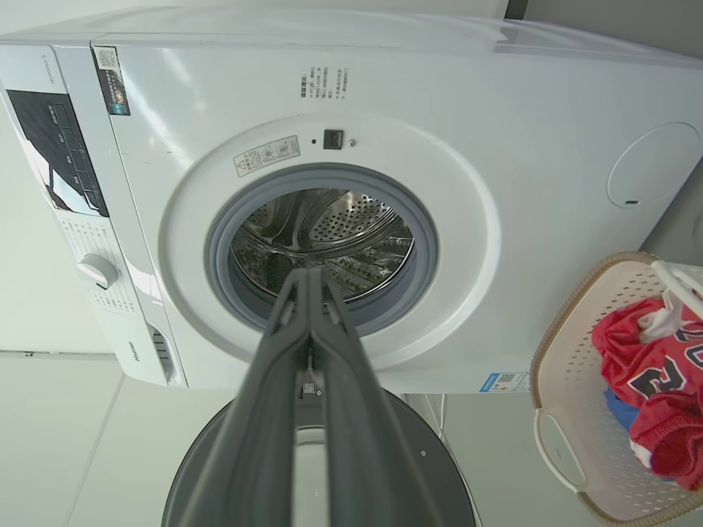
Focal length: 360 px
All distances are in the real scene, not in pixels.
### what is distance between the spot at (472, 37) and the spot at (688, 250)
Approximately 40.1cm.

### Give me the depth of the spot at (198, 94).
About 34.3cm.

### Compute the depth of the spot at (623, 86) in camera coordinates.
Depth: 40.0cm.

